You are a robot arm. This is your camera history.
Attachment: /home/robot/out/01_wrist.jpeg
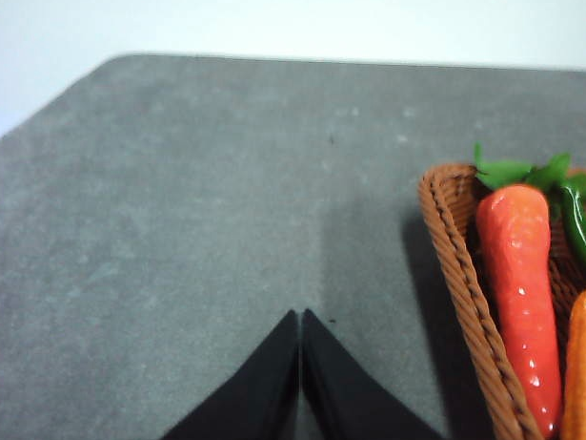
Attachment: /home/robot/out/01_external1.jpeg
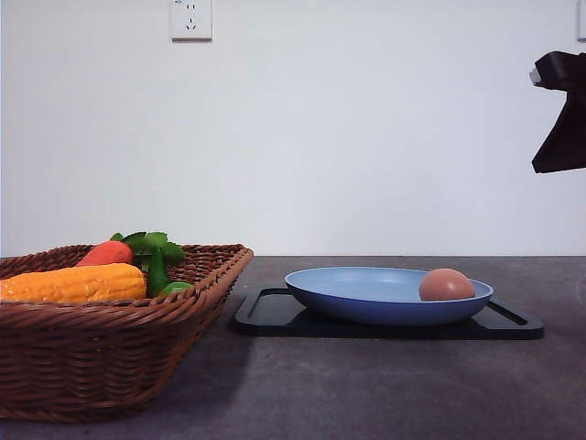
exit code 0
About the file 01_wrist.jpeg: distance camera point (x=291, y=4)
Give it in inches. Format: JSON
{"estimate_in": 26.5}
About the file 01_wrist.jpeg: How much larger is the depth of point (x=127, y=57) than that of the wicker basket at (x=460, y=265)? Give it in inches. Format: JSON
{"estimate_in": 19.8}
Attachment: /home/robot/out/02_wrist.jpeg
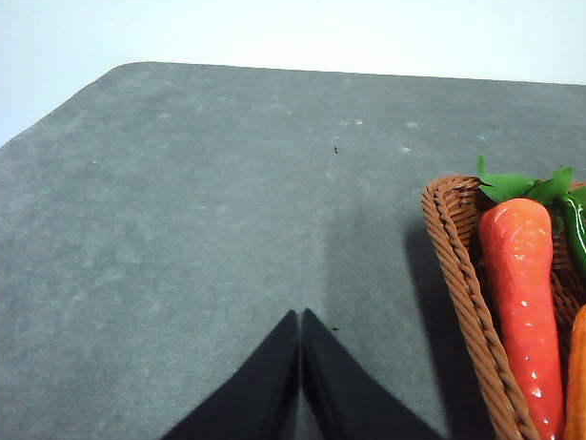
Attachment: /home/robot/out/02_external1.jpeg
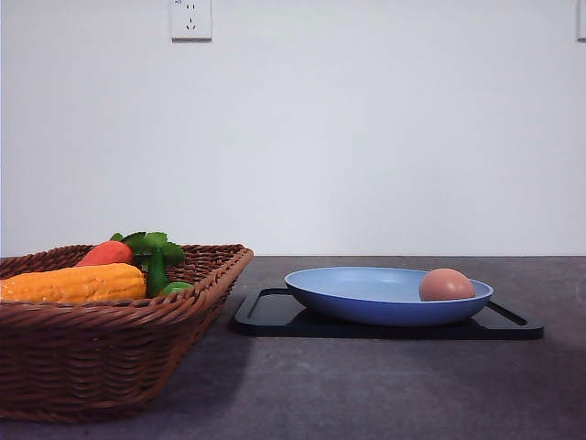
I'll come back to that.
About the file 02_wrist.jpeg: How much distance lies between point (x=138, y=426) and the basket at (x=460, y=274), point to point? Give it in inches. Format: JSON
{"estimate_in": 7.1}
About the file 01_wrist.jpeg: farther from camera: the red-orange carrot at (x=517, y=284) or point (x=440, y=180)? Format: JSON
{"estimate": "point (x=440, y=180)"}
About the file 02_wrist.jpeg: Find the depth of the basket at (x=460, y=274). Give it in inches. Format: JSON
{"estimate_in": 8.7}
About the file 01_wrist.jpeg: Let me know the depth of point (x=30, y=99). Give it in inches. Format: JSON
{"estimate_in": 31.1}
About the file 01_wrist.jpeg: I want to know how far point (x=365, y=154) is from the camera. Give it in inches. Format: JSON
{"estimate_in": 18.1}
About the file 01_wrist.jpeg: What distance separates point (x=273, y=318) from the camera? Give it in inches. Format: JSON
{"estimate_in": 10.9}
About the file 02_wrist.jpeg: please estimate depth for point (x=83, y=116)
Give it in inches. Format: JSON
{"estimate_in": 21.3}
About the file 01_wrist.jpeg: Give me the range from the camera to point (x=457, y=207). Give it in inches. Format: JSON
{"estimate_in": 11.7}
